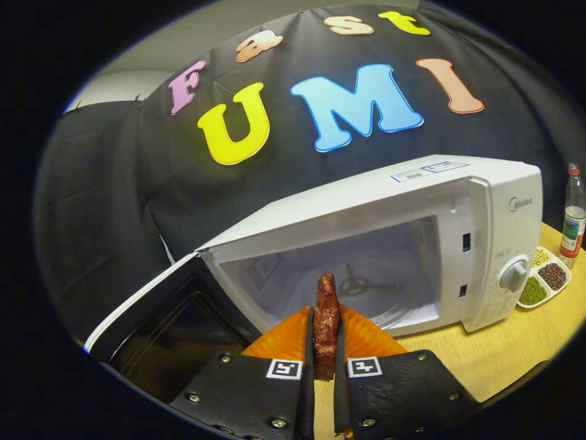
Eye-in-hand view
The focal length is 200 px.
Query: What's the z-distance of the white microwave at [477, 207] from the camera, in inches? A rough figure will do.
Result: 4 in.
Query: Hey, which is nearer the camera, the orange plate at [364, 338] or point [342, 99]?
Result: The orange plate at [364, 338], it seems.
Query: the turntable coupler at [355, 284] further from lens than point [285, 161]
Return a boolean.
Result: False
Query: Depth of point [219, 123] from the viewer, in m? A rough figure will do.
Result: Close to 0.63 m.
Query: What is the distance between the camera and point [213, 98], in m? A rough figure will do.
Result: About 0.61 m.
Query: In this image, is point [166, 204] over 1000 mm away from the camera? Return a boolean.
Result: False
